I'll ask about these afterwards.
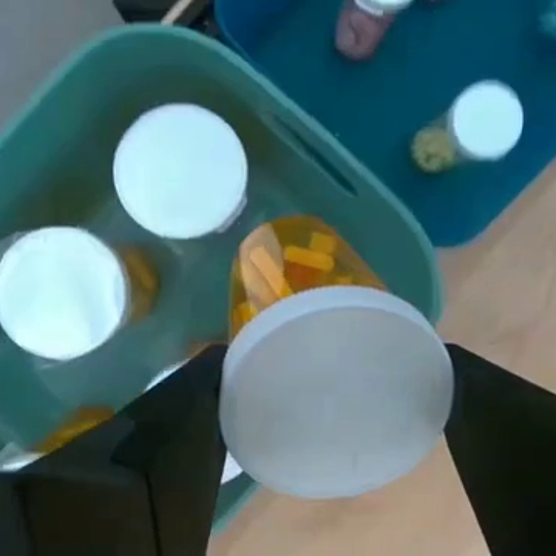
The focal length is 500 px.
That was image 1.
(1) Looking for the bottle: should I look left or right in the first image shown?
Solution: right
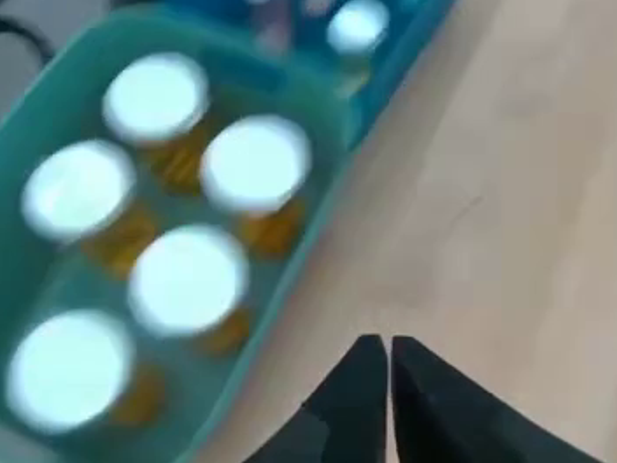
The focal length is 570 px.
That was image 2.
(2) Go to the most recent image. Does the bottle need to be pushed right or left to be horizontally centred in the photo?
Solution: right
